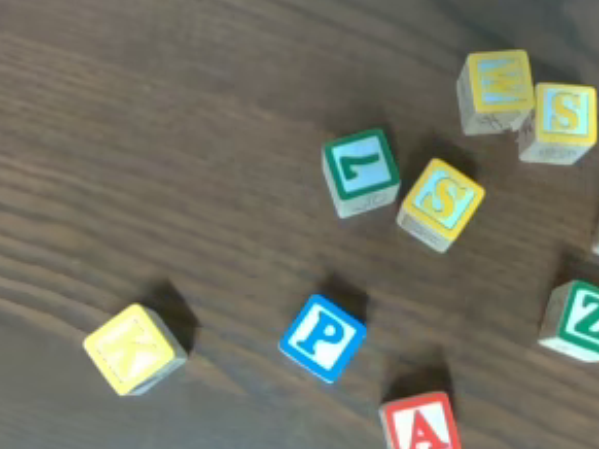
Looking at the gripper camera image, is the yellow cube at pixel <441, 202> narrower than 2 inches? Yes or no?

yes

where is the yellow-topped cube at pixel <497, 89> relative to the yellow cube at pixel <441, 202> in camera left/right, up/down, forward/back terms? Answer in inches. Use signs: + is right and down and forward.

[1.1, -2.2, 0.4]

